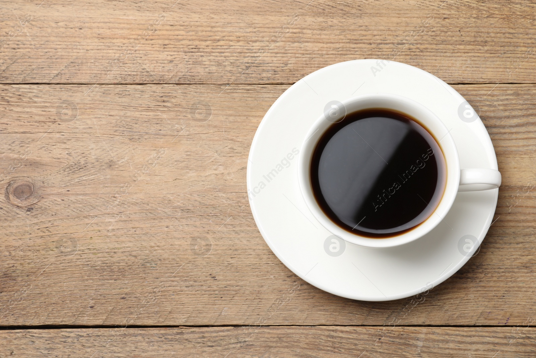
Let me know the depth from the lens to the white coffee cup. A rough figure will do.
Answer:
26 centimeters
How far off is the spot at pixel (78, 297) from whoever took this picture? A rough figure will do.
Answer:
31 centimeters
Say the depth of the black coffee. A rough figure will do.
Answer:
27 centimeters
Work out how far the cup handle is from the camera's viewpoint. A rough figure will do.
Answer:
24 centimeters
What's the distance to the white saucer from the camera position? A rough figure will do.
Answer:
27 centimeters
